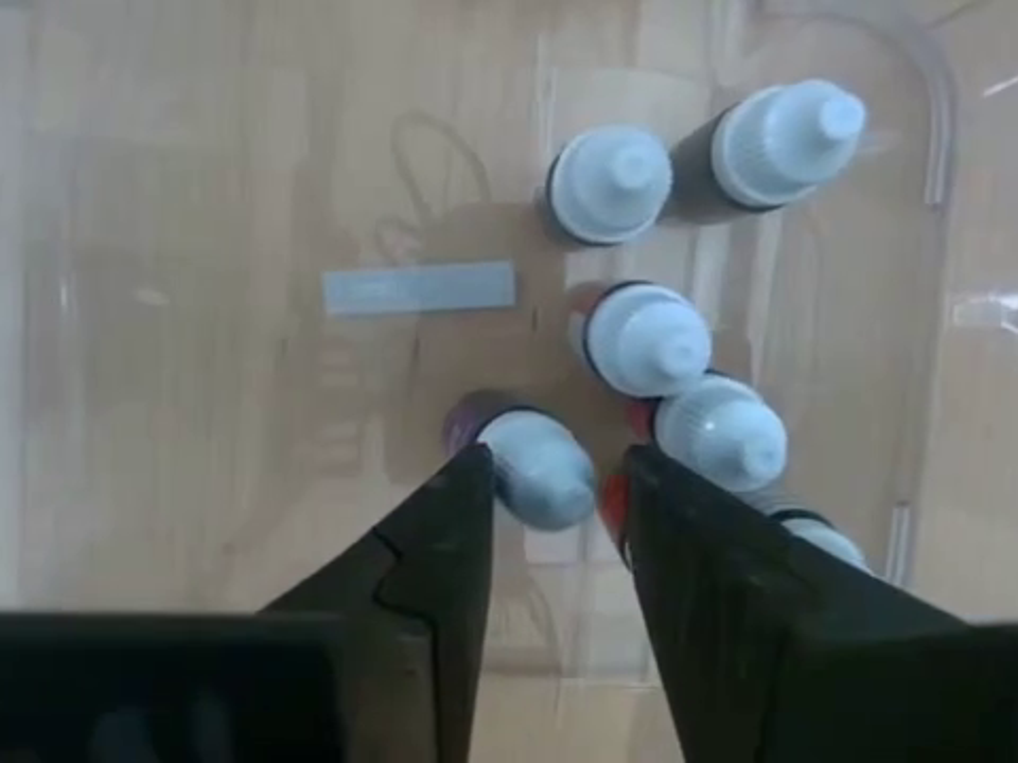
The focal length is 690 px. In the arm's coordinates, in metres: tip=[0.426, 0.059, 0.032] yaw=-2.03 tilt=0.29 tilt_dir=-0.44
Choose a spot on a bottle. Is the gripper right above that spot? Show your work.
Bottle: at (777, 147)
Spot straight below the gripper: (557, 499)
Offset right in the picture ≈ 0.029 m
Offset up in the picture ≈ 0.052 m
Picture right, in the arm's axes = (cos(yaw), sin(yaw)) = (cos(-2.03), sin(-2.03)) = (-0.443, -0.896)
Picture up, in the arm's axes = (-sin(yaw), cos(yaw)) = (0.896, -0.443)
Move = offset right × picture right + offset up × picture up = 0.029 × (-0.443, -0.896) + 0.052 × (0.896, -0.443) = (0.034, -0.049) m
New position = tip + move = (0.426, 0.059) + (0.034, -0.049) = (0.460, 0.010) m
Distance to move = √(0.034² + (-0.049)²) = 0.060 m
Lined up (within 0.02 m)? 0.060 ≥ 0.02, so no
